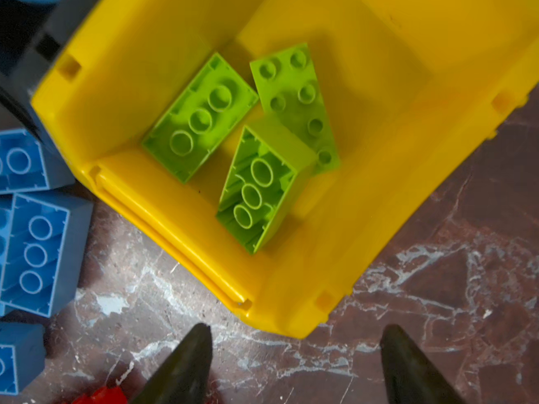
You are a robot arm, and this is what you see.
Question: How far ahead of your fingertips is the yellow bin at (464,13), counting only the way the gripper faces?
A. 12.0 cm B. 6.2 cm
Answer: B. 6.2 cm

Question: Give me the in-plane correction for aiming the gripper at the yellow bin at (464,13).
A. 6.6 cm right / 9.2 cm down B. 6.6 cm left / 9.2 cm up C. 6.6 cm left / 9.2 cm down D. 6.6 cm right / 9.2 cm up
Answer: D. 6.6 cm right / 9.2 cm up

